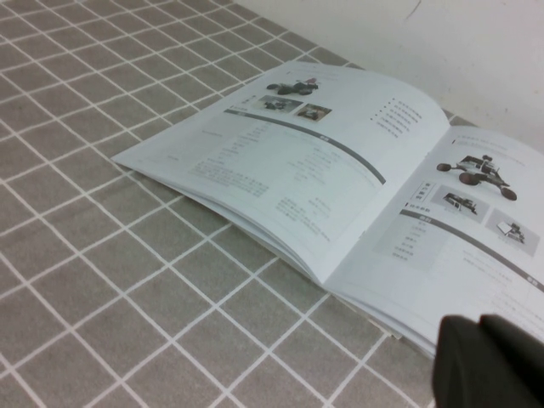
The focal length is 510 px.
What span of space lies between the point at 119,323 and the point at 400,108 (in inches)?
13.83

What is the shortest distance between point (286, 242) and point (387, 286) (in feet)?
0.26

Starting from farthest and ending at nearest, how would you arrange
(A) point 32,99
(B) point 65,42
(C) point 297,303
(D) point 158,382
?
(B) point 65,42 > (A) point 32,99 > (C) point 297,303 > (D) point 158,382

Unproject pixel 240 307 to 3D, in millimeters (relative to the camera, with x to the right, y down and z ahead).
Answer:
(-21, 65, 363)

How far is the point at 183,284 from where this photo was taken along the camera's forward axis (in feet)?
1.21

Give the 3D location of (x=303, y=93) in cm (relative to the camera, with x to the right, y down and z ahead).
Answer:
(3.5, -12.7, 54.1)

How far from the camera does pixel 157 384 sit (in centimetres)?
31.5

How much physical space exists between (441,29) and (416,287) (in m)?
0.33

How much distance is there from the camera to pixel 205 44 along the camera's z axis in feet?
2.04

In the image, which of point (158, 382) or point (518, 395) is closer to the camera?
point (518, 395)

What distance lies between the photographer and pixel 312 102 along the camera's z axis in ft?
1.71

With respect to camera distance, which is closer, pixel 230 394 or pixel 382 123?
pixel 230 394

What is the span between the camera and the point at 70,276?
0.36 metres

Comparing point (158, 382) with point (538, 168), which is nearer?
point (158, 382)

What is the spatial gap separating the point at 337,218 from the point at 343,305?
0.07 metres

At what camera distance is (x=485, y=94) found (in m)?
0.58

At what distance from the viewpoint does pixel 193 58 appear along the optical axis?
595 mm

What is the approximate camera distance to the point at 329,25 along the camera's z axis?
2.152 ft

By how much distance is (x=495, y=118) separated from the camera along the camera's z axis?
583 millimetres

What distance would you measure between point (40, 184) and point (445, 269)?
1.057ft

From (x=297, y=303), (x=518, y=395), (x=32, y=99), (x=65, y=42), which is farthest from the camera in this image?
(x=65, y=42)

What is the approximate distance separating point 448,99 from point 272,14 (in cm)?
26.4

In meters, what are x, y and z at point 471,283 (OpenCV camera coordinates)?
(0.149, 0.051, 0.384)
